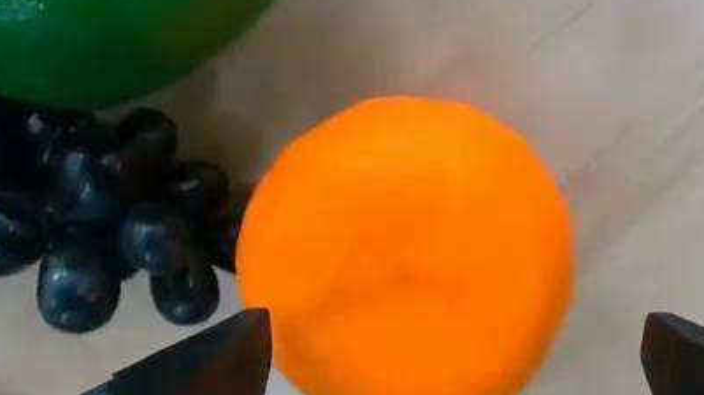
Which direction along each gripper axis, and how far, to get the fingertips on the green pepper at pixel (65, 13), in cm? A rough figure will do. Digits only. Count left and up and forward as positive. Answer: (7, 6, 1)
